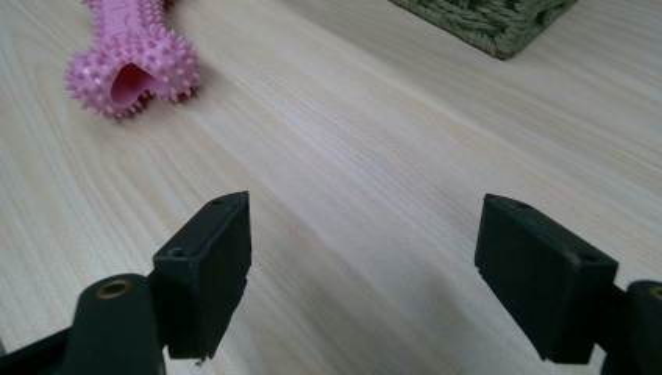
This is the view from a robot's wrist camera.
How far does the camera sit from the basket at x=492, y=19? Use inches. about 6.3 in
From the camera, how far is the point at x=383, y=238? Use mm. about 131 mm
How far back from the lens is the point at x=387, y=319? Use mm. about 117 mm
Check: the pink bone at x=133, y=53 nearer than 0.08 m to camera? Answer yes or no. no
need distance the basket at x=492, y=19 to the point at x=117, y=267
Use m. about 0.198 m
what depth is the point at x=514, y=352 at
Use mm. about 109 mm
